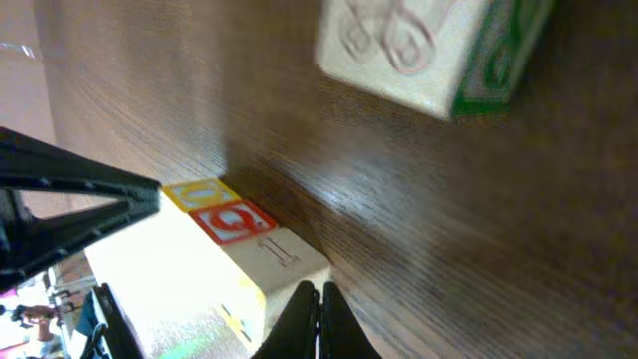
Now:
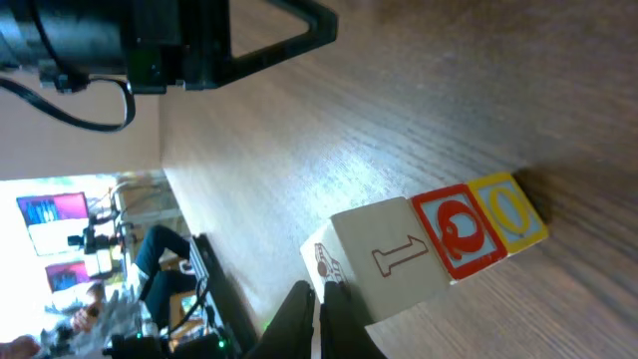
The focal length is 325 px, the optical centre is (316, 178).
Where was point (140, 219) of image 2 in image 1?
[75, 286]
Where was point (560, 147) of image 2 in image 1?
[227, 151]
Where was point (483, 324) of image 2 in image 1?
hidden
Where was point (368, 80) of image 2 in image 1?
[153, 118]
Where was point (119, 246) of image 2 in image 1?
[55, 319]
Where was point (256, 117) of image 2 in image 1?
[113, 160]
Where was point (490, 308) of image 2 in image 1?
hidden
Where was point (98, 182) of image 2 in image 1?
hidden
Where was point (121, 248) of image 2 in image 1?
[57, 321]
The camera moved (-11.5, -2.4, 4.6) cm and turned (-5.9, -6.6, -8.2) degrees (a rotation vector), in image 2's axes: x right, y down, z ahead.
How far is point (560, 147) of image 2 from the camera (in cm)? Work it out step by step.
In image 1: (227, 151)
Lens distortion: small
Corrected for the turn = (227, 151) rotated by (5.9, 6.6, 8.2) degrees = (272, 108)
Parallax in x = 272 − 560 = -288 px
Pixels from centre = 272 − 316 = -44 px
Depth = (focal length × move right − pixels from centre × move ahead) / parallax = (325 × (-11.5) − (-44) × 4.6) / (-288) = (-3737.5 − (-202.4)) / (-288) = -3535.1 / (-288) = 12.3 cm
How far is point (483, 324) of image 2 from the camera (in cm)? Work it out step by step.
In image 1: hidden, so can't triangulate
Depth by eye ≈ 15.4 cm
